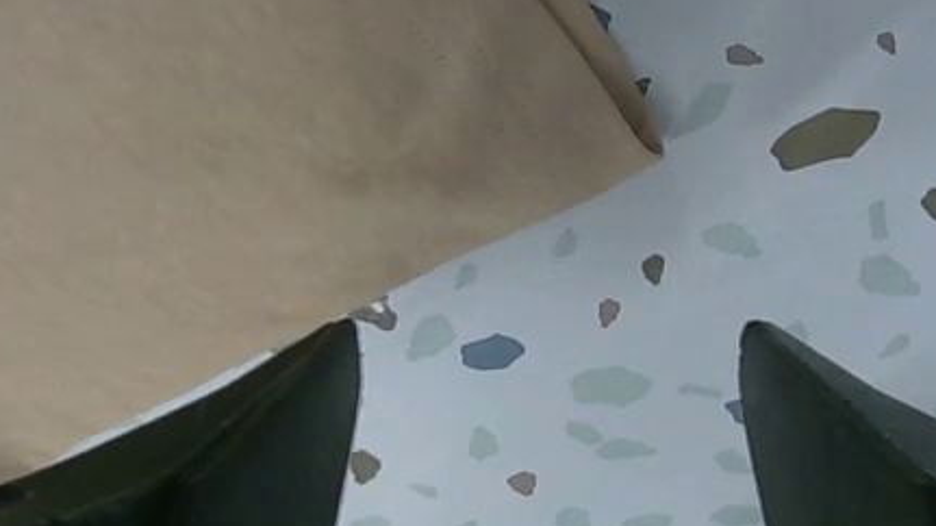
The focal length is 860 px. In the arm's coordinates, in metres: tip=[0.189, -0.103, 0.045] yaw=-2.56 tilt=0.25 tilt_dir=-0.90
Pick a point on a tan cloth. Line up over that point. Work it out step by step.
Tan cloth: pixel (213, 61)
Where the gripper would land: (553, 212)
Offset right in the image: about -0.064 m
Offset up in the image: about 0.035 m
Image right, in the arm's axes = (cos(yaw), sin(yaw)) = (cos(-2.56), sin(-2.56)) = (-0.836, -0.549)
Image up, in the arm's axes = (-sin(yaw), cos(yaw)) = (0.549, -0.836)
Move = offset right * image right + offset up * image up = -0.064 * (-0.836, -0.549) + 0.035 * (0.549, -0.836) = (0.073, 0.006) m
New position = tip + move = (0.189, -0.103) + (0.073, 0.006) = (0.262, -0.097) m
Distance to move = sqrt(0.073^2 + 0.006^2) = 0.073 m
Already lined up (within 0.02 m)? 0.073 >= 0.02, so no
